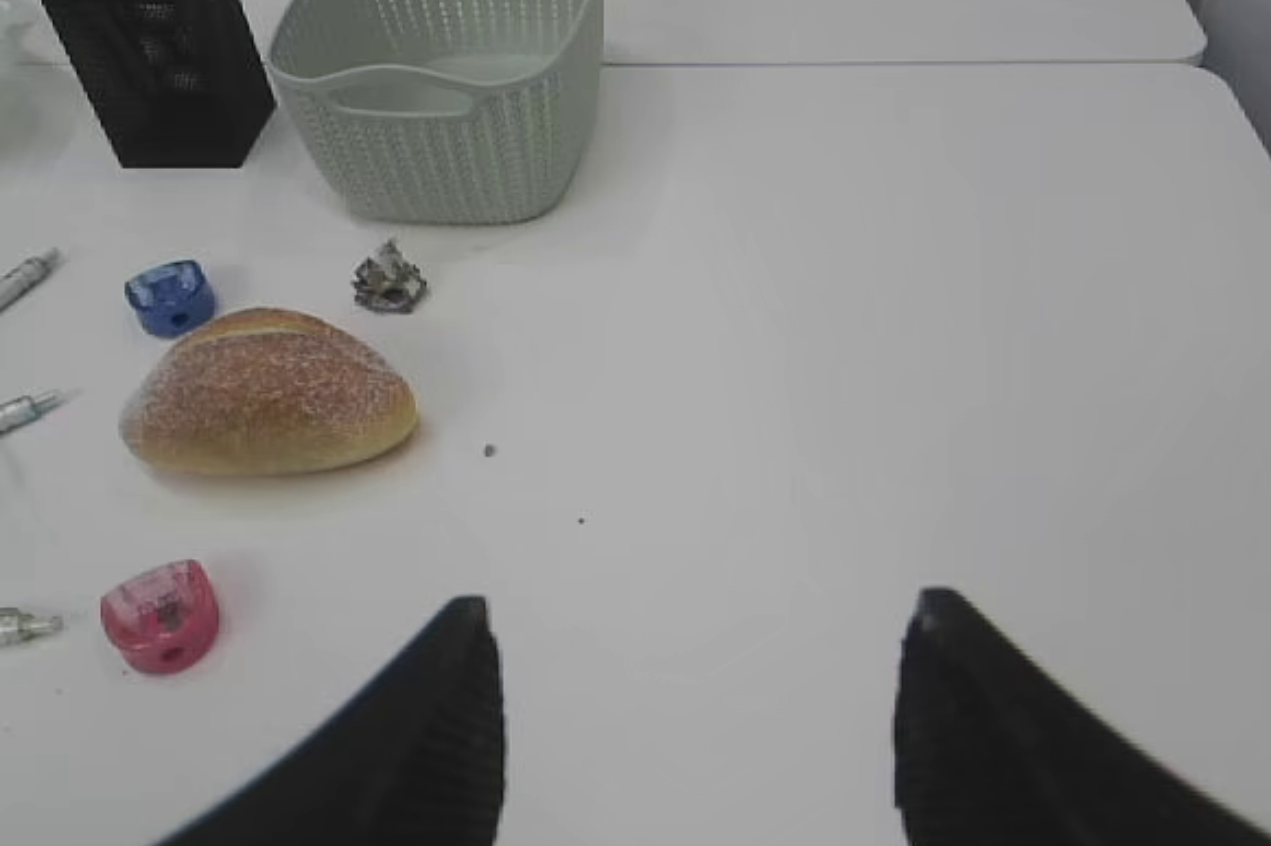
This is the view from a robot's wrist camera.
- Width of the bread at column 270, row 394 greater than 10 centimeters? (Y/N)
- N.
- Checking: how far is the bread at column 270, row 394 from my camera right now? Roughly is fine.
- That's 0.42 meters.
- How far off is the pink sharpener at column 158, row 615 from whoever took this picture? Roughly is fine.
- 0.40 meters or so.
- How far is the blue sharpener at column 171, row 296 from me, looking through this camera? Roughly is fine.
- Approximately 0.52 meters.
